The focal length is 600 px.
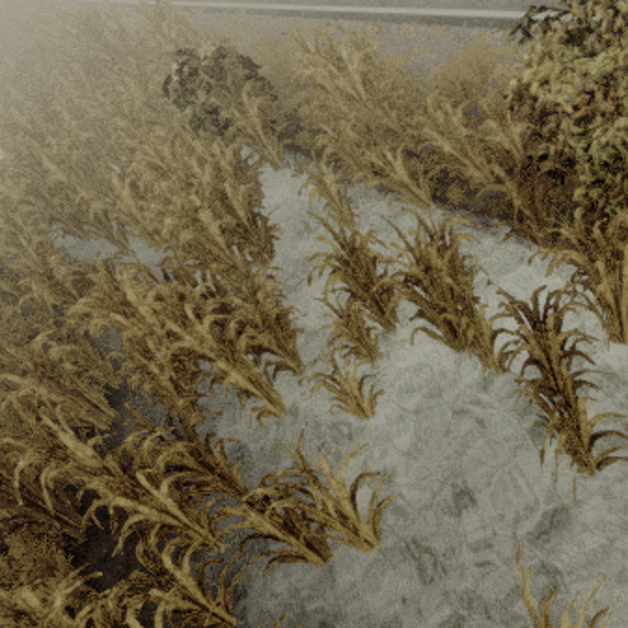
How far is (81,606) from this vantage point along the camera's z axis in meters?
5.38

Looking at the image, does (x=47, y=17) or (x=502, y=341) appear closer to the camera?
(x=502, y=341)

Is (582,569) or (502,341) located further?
(502,341)

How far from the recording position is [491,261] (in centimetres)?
704

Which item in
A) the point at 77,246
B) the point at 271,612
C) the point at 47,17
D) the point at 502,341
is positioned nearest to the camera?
the point at 271,612

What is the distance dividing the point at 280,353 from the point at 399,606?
3.01 m

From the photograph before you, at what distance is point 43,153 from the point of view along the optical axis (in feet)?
38.7

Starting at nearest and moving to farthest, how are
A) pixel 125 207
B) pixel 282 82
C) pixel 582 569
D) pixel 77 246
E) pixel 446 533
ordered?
1. pixel 582 569
2. pixel 446 533
3. pixel 125 207
4. pixel 282 82
5. pixel 77 246

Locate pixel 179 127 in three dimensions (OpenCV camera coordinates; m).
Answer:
(-2.11, -3.06, 9.89)

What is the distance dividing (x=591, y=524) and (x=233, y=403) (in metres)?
4.38

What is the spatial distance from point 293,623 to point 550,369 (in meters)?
3.16

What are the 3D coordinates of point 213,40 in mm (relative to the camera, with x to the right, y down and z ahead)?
(-1755, -4975, 10781)

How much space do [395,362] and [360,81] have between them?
4.51 metres

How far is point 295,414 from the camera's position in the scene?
7063mm

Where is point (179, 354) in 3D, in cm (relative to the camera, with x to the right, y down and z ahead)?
(-152, 45, 742)

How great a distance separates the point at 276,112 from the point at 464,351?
6.92 meters

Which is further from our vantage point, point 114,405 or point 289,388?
point 114,405

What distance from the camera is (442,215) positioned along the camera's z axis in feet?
26.0

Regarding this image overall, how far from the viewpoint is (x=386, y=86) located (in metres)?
9.08

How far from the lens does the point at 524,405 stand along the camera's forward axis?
5680mm

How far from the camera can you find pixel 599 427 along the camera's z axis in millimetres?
5172

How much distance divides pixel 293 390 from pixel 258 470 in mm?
1008

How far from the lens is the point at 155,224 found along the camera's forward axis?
31.2ft
